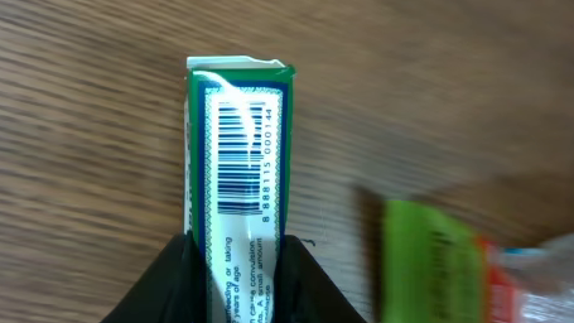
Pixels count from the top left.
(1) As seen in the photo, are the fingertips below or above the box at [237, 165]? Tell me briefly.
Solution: In the photo, the fingertips are below the box at [237, 165].
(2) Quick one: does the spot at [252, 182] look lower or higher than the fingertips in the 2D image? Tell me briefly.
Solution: The spot at [252, 182] is higher in the 2D image.
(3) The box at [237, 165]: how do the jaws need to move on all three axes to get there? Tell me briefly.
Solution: Should be 0.1 centimeters right, 2.8 centimeters up and 0.6 centimeters back.
